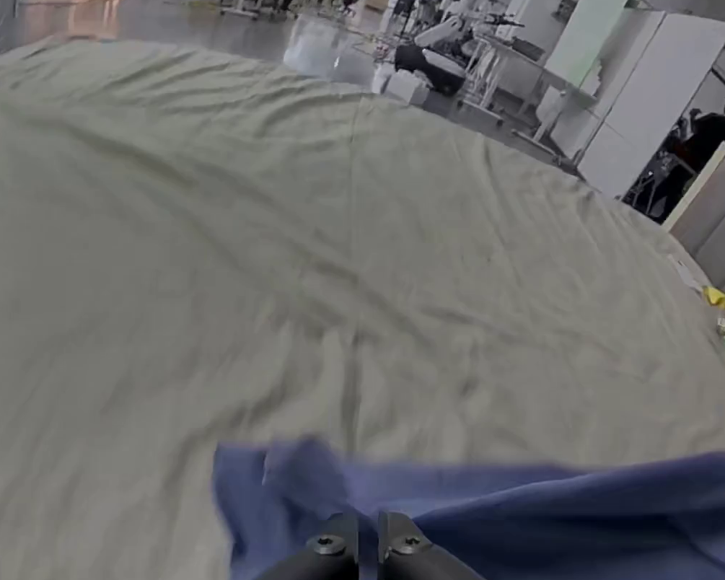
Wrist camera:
### How far off is the spot at pixel [214, 453] from whoever took this picture?
Options: 15in | 8in
8in

### How far off is the spot at pixel [264, 204] from whoever took this picture?
Options: 8in | 16in
16in

### How far off is the spot at pixel [335, 162] from whoever took this picture?
Options: 22in | 45in
22in

### How far off is the spot at pixel [593, 99] from whoever took this picture?
Options: 319in | 502in | 203in | 129in
129in

### How far off is the spot at pixel [152, 371] from whoever took this picture?
Options: 18in | 9in | 33in
9in

### How far off is the spot at pixel [661, 438] from whoever took this picture?
Options: 14in | 21in
14in

### Need depth of the spot at pixel [132, 30] from the camera.
Options: 112in | 40in | 56in | 80in
112in

